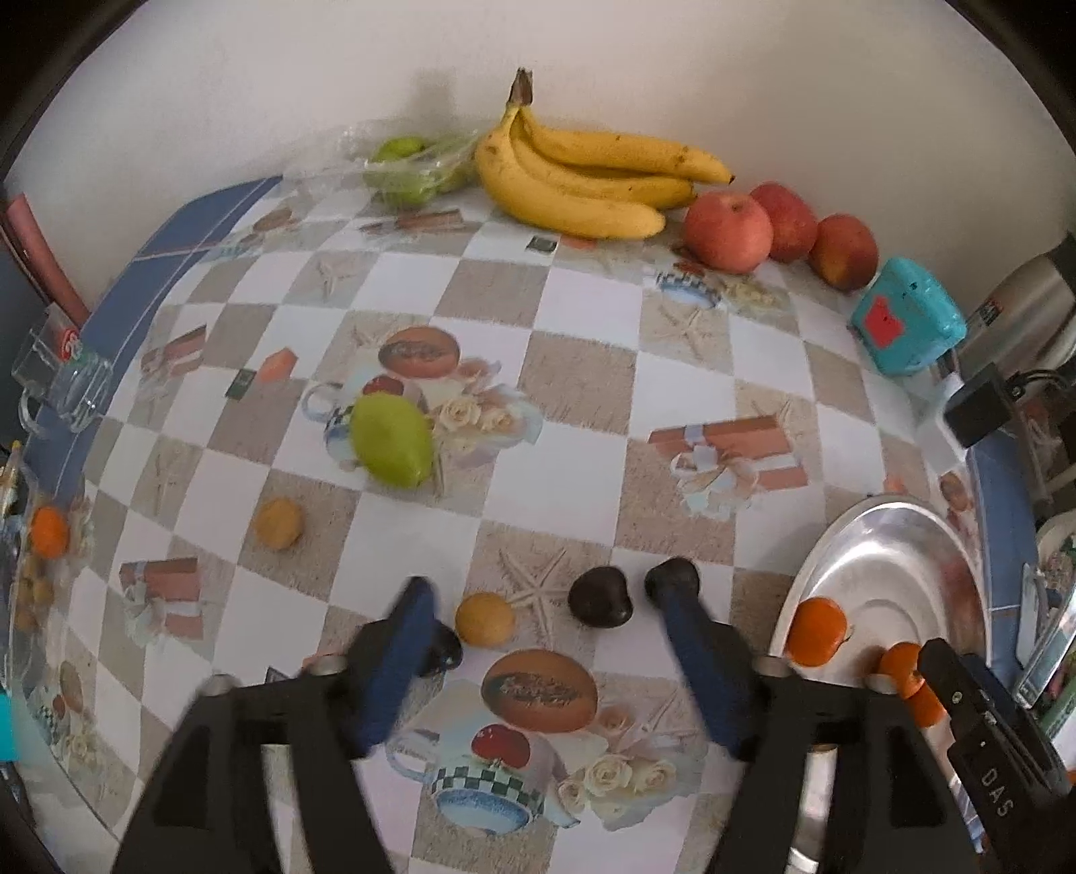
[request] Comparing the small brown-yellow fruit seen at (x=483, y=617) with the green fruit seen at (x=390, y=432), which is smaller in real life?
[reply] The small brown-yellow fruit
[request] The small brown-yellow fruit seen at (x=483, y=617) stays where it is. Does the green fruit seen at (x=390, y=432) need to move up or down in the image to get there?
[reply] Down
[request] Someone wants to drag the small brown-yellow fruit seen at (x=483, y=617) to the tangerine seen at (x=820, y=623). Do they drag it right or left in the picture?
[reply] Right
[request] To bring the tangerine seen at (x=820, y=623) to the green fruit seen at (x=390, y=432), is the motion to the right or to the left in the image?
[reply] Left
